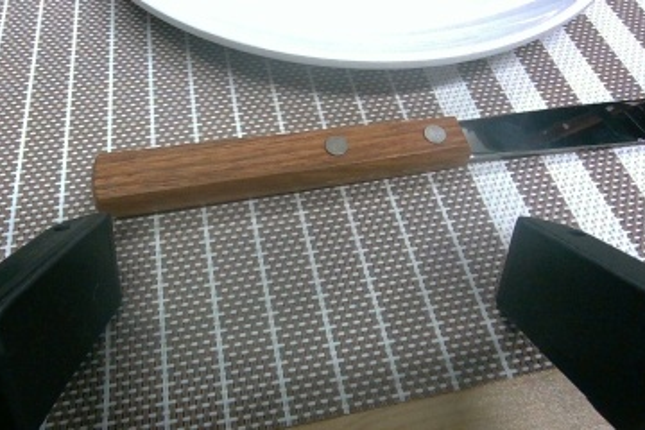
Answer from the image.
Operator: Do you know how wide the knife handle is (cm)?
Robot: 1.5
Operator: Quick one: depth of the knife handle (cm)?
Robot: 10.0
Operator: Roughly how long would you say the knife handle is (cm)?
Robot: 9.8
